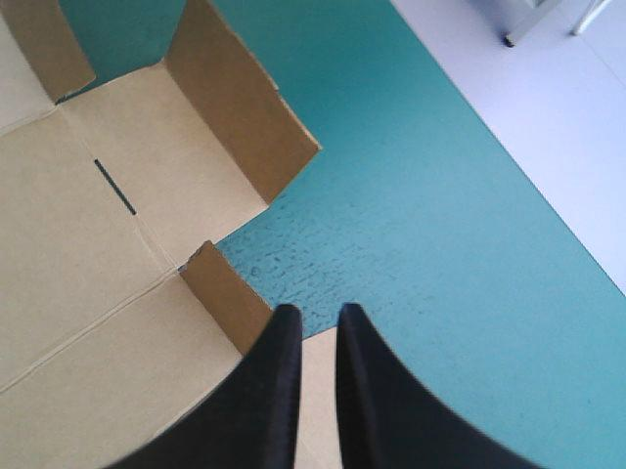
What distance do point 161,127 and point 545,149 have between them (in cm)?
93.1

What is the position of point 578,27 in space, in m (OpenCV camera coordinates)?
(0.708, -0.490, 1.296)

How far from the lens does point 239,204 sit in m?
0.459

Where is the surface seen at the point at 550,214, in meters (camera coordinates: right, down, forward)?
(0.289, 0.003, 0.591)

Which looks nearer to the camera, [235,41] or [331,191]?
[235,41]

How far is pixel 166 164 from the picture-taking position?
1.475 feet

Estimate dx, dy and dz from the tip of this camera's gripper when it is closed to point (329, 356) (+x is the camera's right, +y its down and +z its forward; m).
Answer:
(0.014, 0.100, 0.319)

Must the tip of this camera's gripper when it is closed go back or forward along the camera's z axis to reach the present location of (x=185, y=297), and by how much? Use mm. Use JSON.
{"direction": "forward", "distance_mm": 295}

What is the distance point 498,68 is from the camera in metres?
1.175

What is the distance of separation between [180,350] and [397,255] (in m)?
0.230

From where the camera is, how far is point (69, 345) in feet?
1.243

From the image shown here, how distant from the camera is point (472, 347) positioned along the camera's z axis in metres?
0.492

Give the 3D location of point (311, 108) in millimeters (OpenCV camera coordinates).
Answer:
(-1, -112, 523)

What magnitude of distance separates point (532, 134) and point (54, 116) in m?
1.006

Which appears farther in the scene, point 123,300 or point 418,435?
point 123,300

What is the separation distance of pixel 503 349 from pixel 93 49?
19.87 inches

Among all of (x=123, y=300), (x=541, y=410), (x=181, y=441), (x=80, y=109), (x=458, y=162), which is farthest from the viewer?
(x=458, y=162)

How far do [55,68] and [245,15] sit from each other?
20.9 centimetres

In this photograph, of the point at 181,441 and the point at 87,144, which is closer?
the point at 181,441

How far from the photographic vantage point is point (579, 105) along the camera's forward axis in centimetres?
119.7

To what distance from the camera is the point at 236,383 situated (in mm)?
82

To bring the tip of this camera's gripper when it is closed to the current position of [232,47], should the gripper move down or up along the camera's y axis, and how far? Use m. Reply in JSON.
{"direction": "up", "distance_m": 0.172}

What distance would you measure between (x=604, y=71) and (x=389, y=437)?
1.485 metres

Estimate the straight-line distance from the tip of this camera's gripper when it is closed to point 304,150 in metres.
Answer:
0.296

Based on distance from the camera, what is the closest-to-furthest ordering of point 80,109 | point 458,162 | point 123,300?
1. point 123,300
2. point 80,109
3. point 458,162

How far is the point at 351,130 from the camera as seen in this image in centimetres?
53.2

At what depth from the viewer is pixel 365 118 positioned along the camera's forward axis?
0.545 metres
